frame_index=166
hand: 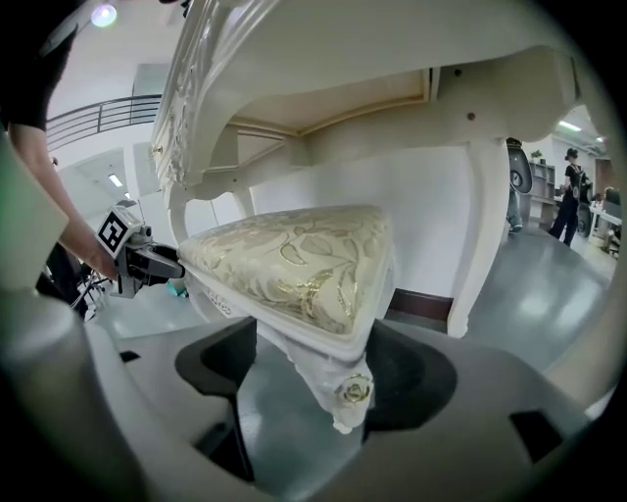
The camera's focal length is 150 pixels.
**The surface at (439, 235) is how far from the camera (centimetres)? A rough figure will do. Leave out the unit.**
35

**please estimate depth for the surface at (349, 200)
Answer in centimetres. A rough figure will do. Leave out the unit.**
47

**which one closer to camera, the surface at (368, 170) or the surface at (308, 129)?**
surface at (308, 129)

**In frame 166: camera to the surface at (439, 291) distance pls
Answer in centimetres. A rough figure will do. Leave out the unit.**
39

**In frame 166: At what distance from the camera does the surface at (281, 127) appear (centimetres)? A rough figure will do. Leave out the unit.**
29

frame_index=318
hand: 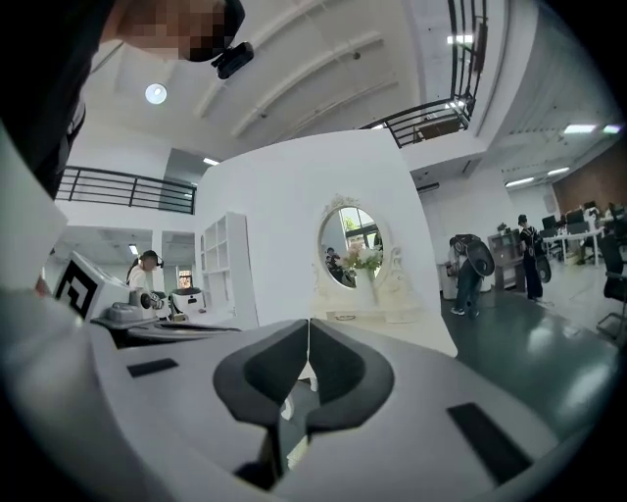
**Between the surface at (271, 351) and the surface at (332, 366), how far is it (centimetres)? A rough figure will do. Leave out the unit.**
4

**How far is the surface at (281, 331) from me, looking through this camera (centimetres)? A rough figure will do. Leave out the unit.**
9

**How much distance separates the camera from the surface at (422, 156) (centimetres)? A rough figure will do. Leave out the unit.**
188

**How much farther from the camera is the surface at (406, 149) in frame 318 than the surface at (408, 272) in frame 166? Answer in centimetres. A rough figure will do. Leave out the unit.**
156

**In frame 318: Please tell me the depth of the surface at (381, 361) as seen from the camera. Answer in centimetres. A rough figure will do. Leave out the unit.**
6

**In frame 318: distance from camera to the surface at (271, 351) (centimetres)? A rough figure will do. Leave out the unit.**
7

